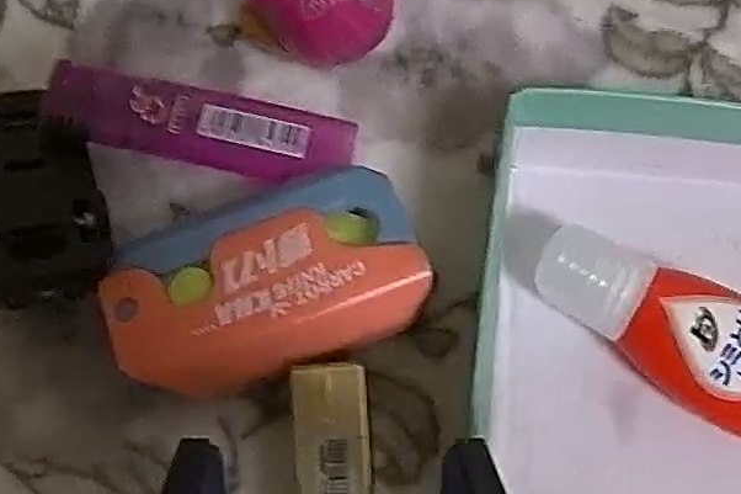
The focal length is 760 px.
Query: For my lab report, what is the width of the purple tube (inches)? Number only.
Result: 0.7
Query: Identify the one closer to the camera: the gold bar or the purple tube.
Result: gold bar
